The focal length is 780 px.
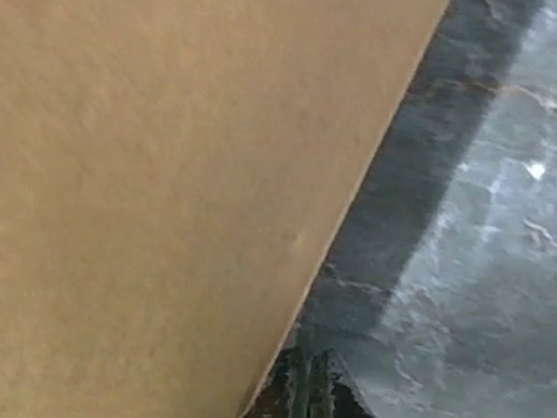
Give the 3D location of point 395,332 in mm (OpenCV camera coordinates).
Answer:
(22, 24, 147)

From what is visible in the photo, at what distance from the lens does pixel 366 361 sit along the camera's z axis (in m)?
0.15

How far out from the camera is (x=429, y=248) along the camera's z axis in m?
0.14

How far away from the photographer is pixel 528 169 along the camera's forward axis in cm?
13.5

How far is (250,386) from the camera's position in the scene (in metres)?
0.15

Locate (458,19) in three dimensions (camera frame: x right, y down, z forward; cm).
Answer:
(3.1, -3.2, 13.5)

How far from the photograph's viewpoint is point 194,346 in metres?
0.14

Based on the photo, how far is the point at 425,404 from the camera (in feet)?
0.48

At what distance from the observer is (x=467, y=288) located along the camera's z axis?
141 mm

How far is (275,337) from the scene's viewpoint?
152mm

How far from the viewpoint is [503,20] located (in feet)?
0.43

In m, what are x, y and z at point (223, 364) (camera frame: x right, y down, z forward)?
(-0.010, 0.030, 0.148)
